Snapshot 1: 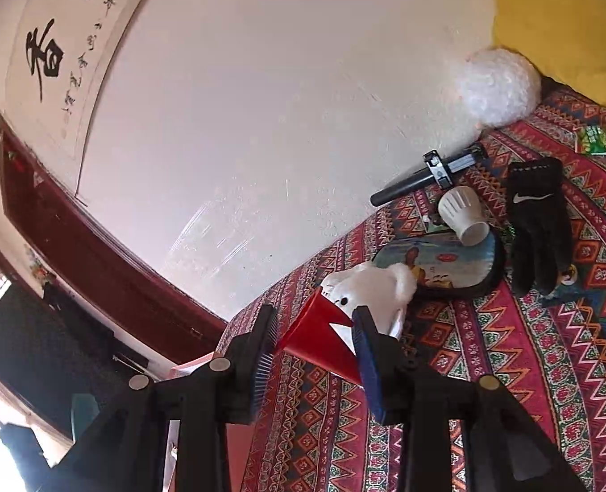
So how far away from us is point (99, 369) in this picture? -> 175.9 cm
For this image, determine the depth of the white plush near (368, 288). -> 32.1 cm
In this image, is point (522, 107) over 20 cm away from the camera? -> yes
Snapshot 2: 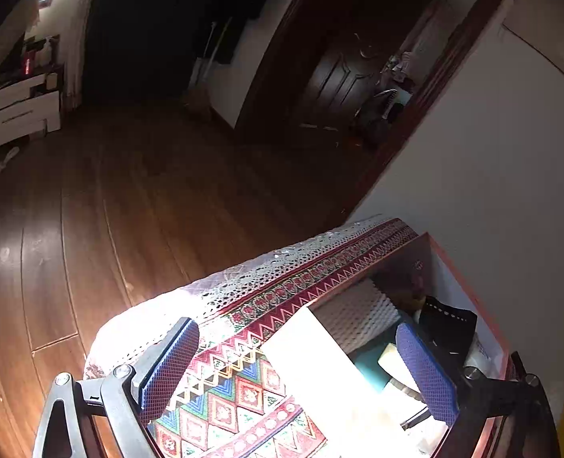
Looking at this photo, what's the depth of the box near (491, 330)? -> 32.1 cm
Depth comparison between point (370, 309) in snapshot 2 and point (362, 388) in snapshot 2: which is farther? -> point (370, 309) in snapshot 2
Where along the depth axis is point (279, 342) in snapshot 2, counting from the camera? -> 25.4 cm
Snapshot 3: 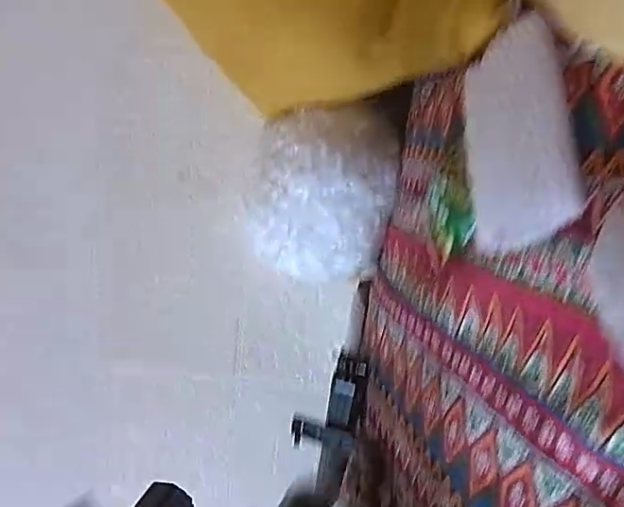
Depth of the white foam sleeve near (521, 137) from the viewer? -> 27.8 cm
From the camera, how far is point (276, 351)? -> 73.0 cm
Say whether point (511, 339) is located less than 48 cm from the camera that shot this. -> yes
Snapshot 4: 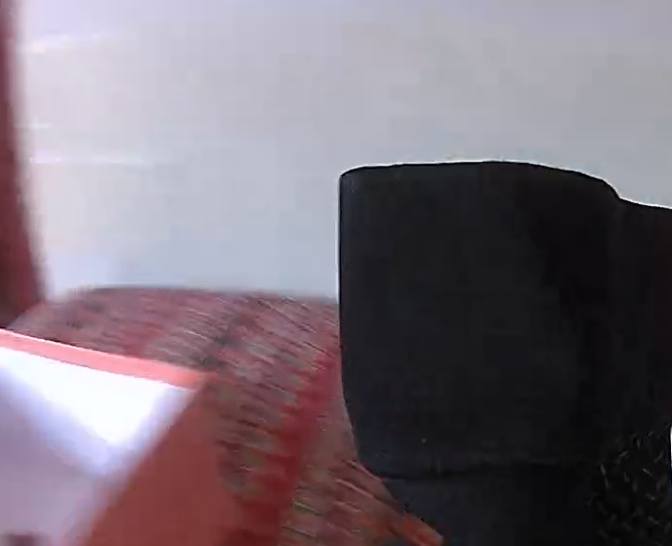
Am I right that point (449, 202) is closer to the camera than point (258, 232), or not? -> yes
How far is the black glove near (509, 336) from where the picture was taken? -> 7.5 cm
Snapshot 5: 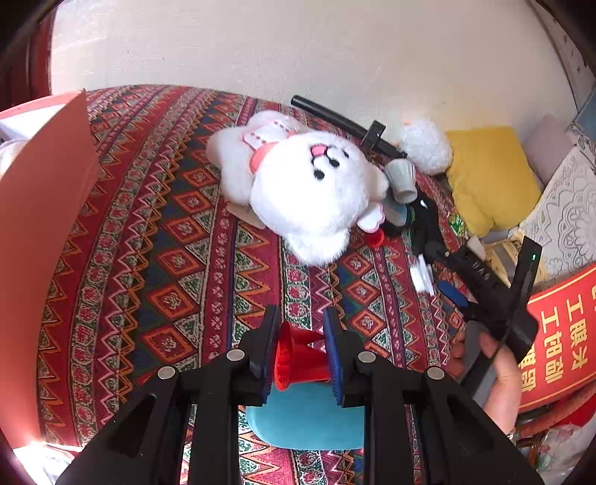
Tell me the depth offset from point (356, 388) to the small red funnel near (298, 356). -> 4.1 cm
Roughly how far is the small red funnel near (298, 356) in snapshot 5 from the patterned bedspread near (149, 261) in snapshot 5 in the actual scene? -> 18.6 cm
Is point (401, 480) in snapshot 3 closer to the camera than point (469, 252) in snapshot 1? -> no
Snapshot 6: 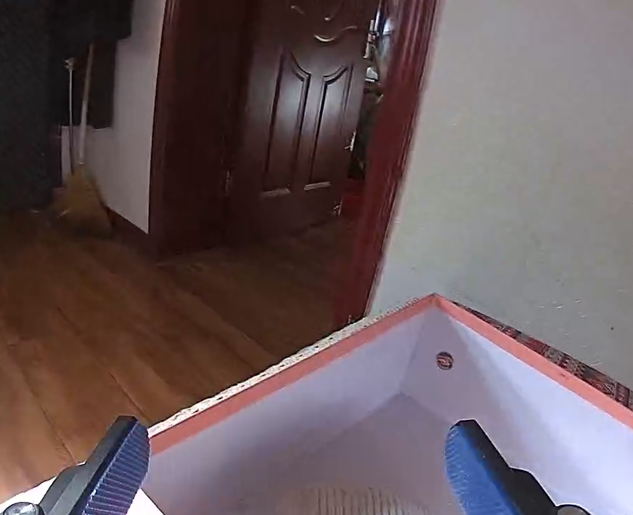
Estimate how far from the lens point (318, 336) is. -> 131.3 cm
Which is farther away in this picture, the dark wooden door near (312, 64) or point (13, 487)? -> the dark wooden door near (312, 64)
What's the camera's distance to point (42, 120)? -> 168.3 cm
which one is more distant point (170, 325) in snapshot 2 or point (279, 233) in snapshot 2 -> point (279, 233) in snapshot 2
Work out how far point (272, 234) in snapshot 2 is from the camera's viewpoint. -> 107.6 cm
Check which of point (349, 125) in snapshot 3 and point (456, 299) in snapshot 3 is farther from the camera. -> point (349, 125) in snapshot 3
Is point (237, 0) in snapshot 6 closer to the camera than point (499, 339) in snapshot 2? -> no
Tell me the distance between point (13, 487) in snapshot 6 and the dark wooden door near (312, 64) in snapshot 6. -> 173.0 cm
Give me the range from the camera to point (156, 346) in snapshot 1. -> 163.0 cm
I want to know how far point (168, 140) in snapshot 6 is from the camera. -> 139.4 cm
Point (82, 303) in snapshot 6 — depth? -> 124.1 cm
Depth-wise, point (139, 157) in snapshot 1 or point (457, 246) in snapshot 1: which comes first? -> point (457, 246) in snapshot 1
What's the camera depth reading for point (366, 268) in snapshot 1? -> 36.9 cm
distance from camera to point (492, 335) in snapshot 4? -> 7.6 cm
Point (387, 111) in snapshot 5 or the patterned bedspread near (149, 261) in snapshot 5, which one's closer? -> the patterned bedspread near (149, 261) in snapshot 5
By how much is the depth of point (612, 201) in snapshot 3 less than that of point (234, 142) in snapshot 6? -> 136.7 cm
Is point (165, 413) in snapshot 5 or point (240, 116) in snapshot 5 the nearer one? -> point (165, 413) in snapshot 5
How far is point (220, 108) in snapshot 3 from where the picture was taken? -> 67.1 cm
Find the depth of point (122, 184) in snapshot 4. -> 77.6 cm
